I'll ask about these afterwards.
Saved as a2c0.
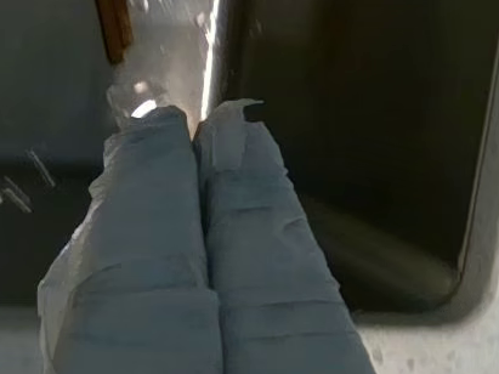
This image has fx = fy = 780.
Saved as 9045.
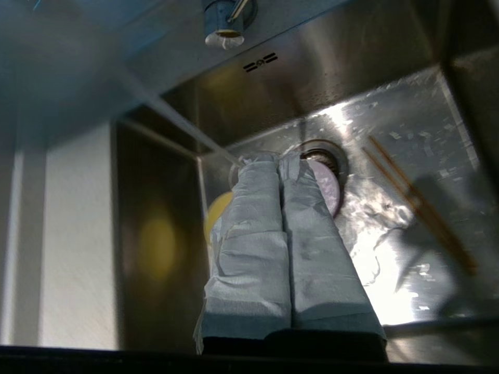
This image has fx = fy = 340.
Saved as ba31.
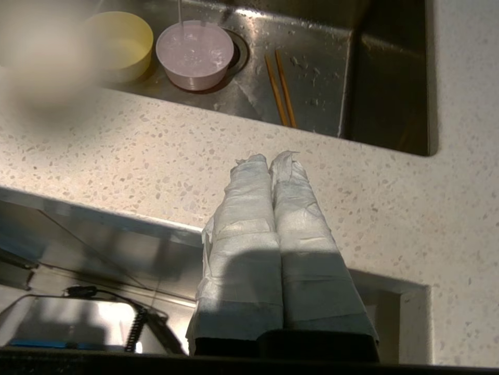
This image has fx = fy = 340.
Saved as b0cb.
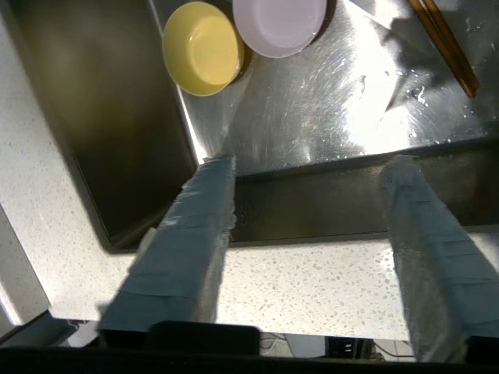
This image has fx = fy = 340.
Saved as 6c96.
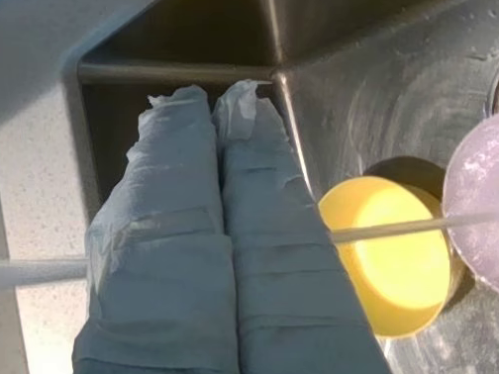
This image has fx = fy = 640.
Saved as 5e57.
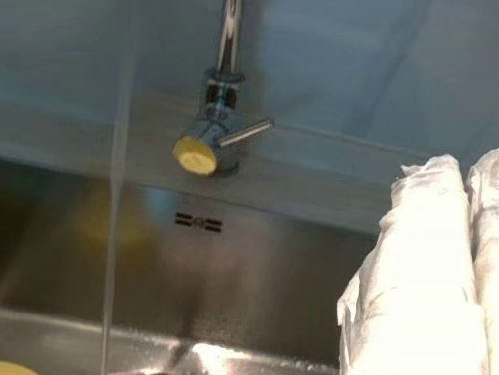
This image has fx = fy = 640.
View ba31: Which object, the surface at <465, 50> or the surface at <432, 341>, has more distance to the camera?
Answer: the surface at <465, 50>
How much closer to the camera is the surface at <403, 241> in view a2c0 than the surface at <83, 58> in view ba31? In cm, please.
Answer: 22.1 cm
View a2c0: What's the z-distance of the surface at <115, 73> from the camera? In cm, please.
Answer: roughly 41.5 cm
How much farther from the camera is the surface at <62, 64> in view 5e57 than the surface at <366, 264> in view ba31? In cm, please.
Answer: 55.9 cm
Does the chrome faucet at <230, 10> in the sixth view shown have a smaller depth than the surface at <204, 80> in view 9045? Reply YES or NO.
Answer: NO
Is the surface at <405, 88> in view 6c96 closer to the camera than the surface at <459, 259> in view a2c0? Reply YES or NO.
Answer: NO
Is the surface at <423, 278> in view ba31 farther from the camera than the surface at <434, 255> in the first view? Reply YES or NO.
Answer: NO
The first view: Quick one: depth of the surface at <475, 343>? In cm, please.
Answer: roughly 25.8 cm
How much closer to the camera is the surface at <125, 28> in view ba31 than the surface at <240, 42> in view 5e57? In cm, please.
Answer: 18.7 cm
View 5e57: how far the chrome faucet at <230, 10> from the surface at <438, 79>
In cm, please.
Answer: roughly 23.2 cm
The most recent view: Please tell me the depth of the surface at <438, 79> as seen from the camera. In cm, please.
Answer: roughly 69.0 cm
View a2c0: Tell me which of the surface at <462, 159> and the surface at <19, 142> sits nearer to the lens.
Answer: the surface at <462, 159>
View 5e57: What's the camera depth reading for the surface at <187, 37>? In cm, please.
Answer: roughly 73.3 cm
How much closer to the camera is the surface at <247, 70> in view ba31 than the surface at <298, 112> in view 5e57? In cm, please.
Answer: 17.2 cm
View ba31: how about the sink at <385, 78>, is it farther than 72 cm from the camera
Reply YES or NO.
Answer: NO
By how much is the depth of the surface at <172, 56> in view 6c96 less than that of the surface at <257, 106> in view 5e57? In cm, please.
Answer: 26.3 cm
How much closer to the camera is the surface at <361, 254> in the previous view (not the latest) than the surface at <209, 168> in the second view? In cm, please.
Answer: 15.6 cm
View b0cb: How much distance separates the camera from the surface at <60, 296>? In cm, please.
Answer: roughly 49.3 cm
